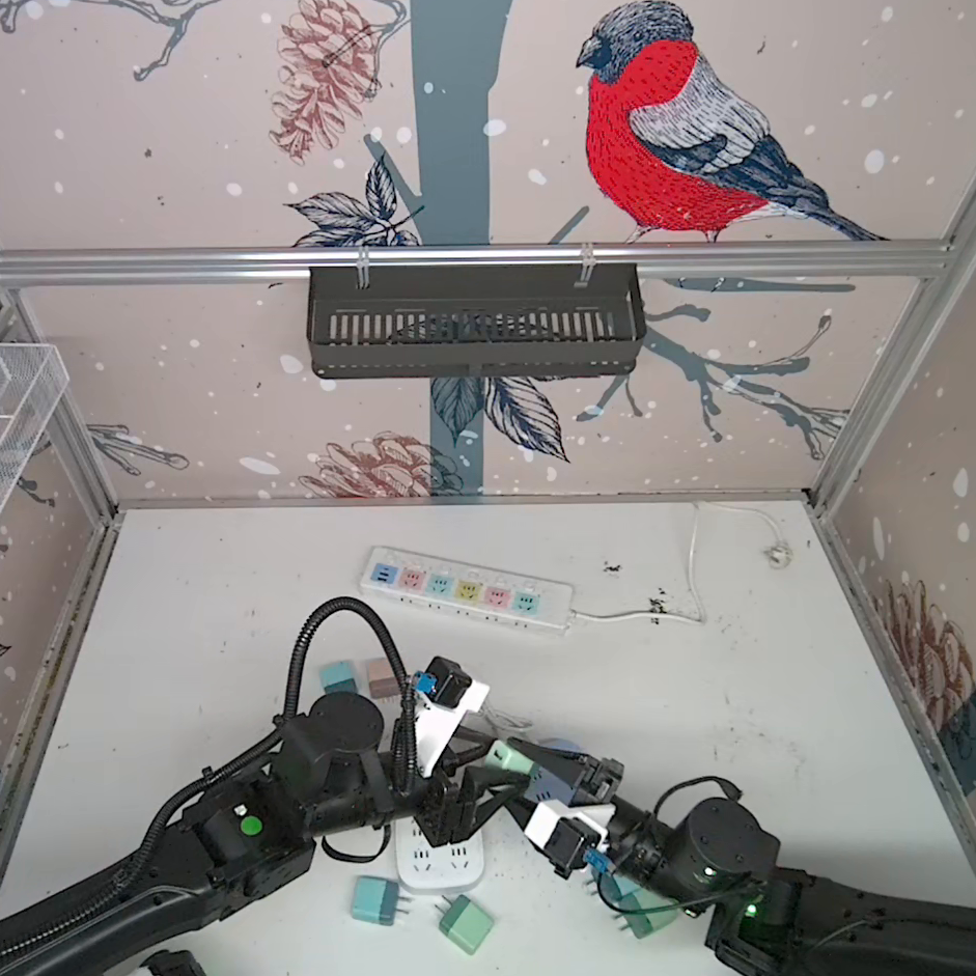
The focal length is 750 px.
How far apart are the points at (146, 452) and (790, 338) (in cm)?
98.0
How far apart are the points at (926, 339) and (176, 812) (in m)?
1.088
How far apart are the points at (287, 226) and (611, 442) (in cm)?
58.5
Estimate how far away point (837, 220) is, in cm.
93.3
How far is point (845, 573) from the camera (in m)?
1.195
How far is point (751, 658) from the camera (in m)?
1.051
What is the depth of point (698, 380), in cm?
111.2
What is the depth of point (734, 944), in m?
0.591
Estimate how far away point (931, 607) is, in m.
1.000
